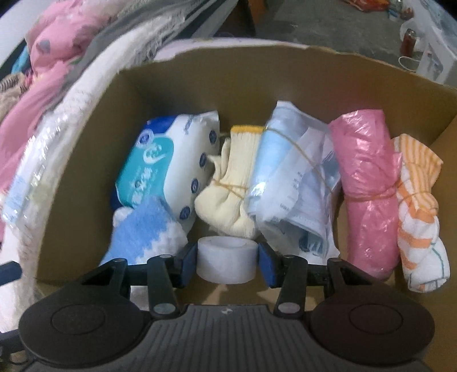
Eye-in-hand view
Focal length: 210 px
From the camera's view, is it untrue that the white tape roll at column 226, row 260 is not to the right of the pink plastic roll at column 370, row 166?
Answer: no
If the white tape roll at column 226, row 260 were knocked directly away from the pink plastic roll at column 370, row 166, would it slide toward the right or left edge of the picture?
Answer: left
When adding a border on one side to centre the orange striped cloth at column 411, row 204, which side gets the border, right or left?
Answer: right
